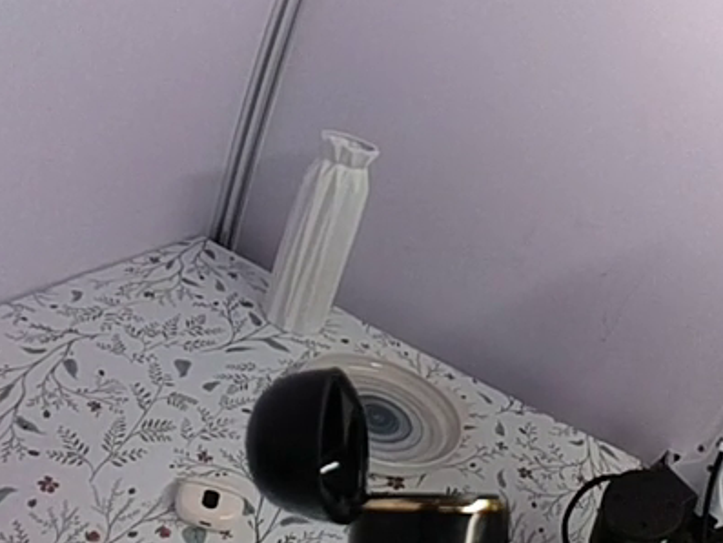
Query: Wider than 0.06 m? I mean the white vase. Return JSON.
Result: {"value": true}
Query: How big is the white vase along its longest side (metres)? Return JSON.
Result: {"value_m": 0.242}
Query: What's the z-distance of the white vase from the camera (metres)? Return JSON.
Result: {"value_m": 0.679}
